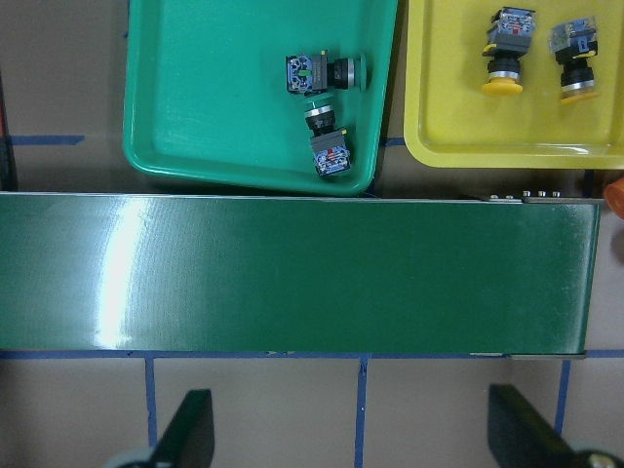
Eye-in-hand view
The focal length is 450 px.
- depth from camera for the spot at <127, 371>
Measure in millimeters. Tell me briefly.
- About 513 millimetres from the camera.
- Please tell me the depth of the spot at <398, 137> as seen from the camera. Measure in millimeters. Answer in a sentence.
- That's 477 millimetres.
- Distance, the spot at <49, 38> to the spot at <376, 376>? Measure in millimeters. Answer in a sentence.
- They're about 498 millimetres apart.
- If I'm looking through this camera, how far away is the spot at <376, 376>? Measure in millimeters. Tell me briefly.
- Somewhere near 519 millimetres.
- Checking: how far is the spot at <601, 121> from the spot at <268, 16>? Measure in millimeters. Answer in a sentence.
- My estimate is 363 millimetres.
- How far does the spot at <127, 371> sit from the spot at <398, 137>? Measure in millimeters. Tell me briefly.
- roughly 397 millimetres
- Work out how far the spot at <601, 121> is from the camera's viewpoint. Measure in millimeters. Tell me briefly.
- Roughly 477 millimetres.
